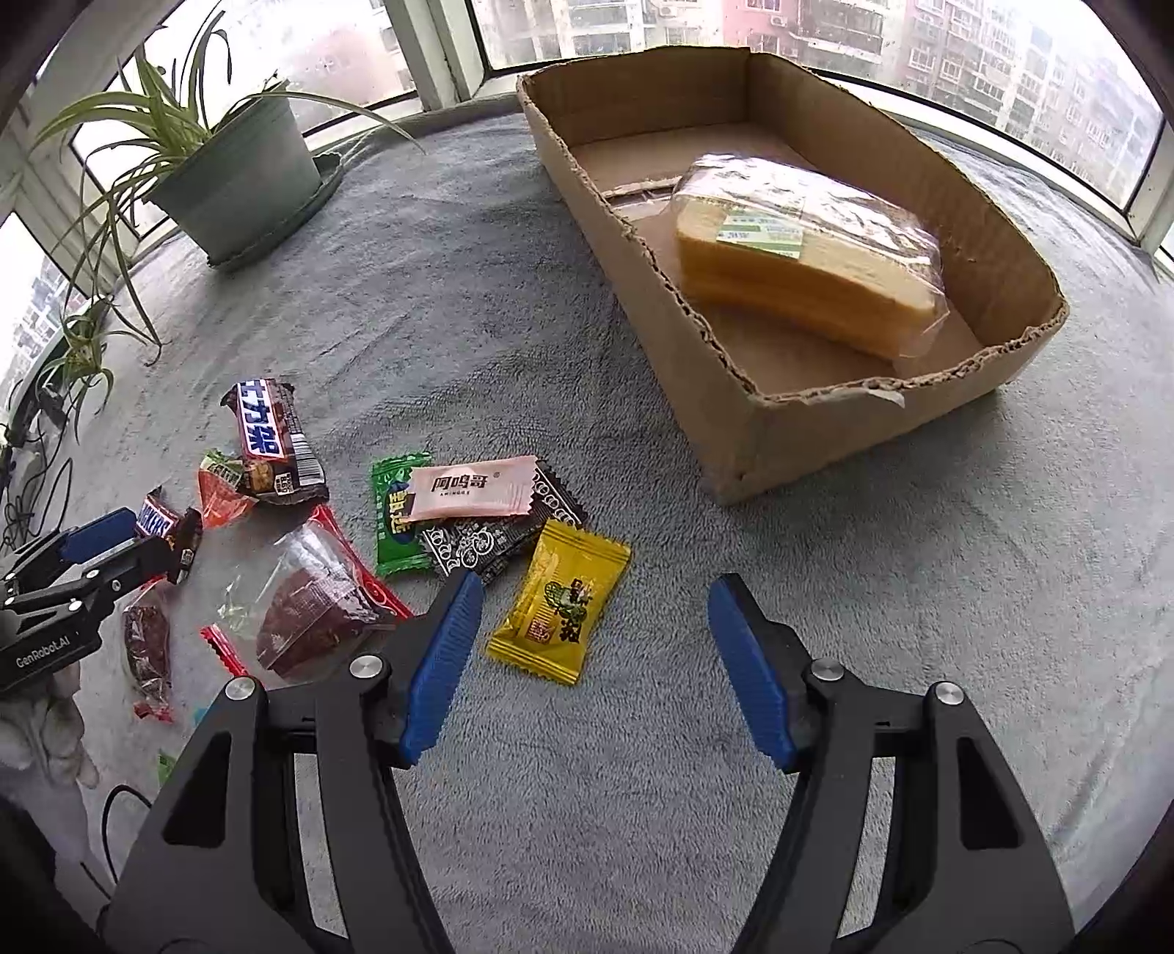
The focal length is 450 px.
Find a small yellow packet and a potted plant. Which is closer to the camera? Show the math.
Small yellow packet: pixel (572, 574), depth ≈ 13.1 cm
Potted plant: pixel (254, 164), depth ≈ 20.2 cm
Depths: 13.1 < 20.2
Closer to the camera: small yellow packet
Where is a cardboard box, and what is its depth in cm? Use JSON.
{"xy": [768, 402], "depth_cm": 8.3}
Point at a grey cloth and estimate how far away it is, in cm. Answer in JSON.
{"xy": [654, 803], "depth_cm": 10.4}
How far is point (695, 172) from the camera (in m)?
0.154
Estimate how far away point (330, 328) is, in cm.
20.2
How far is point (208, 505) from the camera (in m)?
0.143
